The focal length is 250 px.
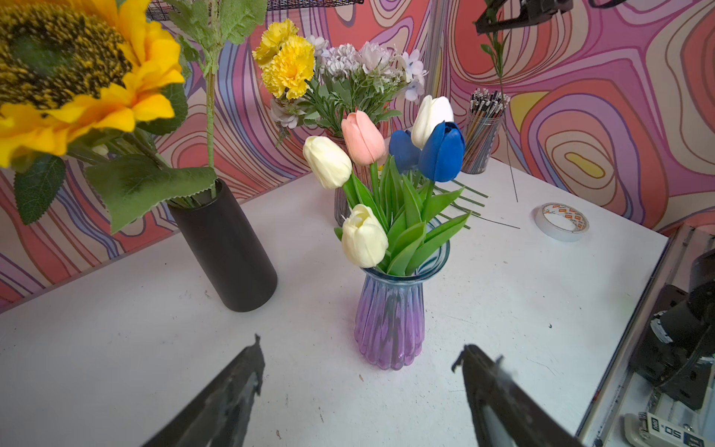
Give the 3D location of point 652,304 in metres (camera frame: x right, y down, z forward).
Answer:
(0.491, 0.134, 0.416)

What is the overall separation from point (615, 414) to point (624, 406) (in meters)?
0.02

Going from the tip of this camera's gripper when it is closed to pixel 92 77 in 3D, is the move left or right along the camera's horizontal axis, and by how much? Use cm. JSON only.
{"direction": "left", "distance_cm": 11.0}

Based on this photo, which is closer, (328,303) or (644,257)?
(328,303)

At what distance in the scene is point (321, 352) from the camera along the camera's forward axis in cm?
38.4

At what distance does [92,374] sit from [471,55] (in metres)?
1.06

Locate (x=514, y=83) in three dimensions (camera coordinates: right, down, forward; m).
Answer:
(0.423, -0.347, 0.677)

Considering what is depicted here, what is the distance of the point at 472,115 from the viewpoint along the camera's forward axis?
62.1 cm

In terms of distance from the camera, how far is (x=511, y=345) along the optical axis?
38.3 cm

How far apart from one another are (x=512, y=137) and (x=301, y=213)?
25.58 inches

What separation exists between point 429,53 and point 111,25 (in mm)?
909

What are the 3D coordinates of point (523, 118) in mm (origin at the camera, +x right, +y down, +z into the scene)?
(460, -265, 698)

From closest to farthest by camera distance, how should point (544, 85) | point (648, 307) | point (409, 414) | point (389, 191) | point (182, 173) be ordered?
1. point (182, 173)
2. point (389, 191)
3. point (409, 414)
4. point (648, 307)
5. point (544, 85)

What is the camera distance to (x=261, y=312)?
43.2 cm

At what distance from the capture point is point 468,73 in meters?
0.77

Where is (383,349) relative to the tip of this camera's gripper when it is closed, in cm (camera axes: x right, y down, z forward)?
(3.1, 10.7, 22.8)

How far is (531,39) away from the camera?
2.001ft

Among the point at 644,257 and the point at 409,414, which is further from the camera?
the point at 644,257

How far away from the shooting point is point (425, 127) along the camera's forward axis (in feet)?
0.71

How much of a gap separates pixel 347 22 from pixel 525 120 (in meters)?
0.54

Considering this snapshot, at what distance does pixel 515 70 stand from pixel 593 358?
64.1 cm

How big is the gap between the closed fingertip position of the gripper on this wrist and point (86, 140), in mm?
133

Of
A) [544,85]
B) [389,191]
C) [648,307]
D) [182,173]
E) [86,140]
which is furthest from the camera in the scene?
[544,85]

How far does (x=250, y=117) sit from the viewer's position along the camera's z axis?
0.60 m

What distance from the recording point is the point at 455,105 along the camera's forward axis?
84.5 cm

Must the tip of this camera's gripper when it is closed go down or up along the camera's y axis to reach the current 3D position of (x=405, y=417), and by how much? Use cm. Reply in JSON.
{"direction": "down", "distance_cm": 19.1}
